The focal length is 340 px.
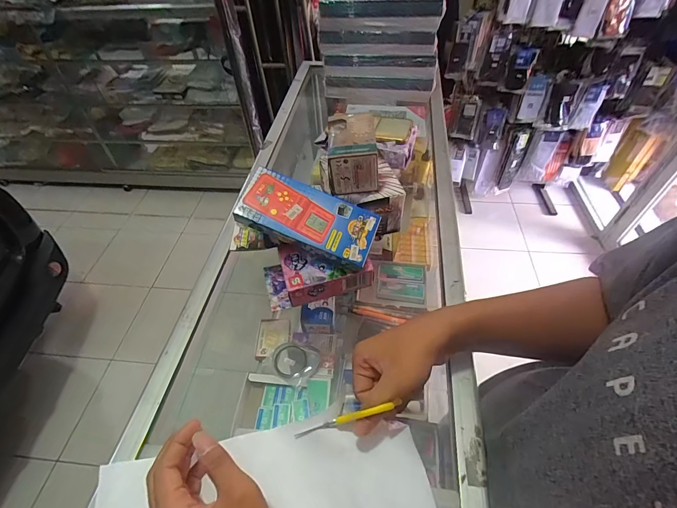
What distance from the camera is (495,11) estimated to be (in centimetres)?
141.5

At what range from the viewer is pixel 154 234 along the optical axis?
6.581 ft

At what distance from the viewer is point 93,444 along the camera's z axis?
54.02 inches

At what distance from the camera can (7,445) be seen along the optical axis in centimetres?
129.2

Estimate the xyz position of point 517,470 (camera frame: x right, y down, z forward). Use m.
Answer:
(0.149, 0.179, 0.286)

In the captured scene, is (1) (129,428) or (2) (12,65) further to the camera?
(2) (12,65)

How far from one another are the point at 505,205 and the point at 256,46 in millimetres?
1548

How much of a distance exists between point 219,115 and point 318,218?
5.570ft

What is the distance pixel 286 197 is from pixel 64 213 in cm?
215.8

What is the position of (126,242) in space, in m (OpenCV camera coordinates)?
(-1.193, -0.063, 1.941)

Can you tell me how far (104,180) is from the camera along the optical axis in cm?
215.9

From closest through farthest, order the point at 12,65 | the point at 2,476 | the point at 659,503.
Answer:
the point at 659,503 → the point at 2,476 → the point at 12,65

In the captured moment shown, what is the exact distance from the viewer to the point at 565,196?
1.951 m

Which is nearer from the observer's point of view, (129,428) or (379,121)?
(129,428)

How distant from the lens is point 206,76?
5.690 feet

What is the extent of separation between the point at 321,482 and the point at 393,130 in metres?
0.587

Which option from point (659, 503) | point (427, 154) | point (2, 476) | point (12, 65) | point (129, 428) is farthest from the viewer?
point (12, 65)

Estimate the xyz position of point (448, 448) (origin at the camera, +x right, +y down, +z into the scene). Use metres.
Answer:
(0.168, 0.297, 0.526)

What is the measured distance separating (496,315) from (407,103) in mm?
596

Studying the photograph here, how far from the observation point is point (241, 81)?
1.387m

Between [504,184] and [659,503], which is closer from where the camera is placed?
[659,503]

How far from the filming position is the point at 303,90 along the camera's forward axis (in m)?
1.019

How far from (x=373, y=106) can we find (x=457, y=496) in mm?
746
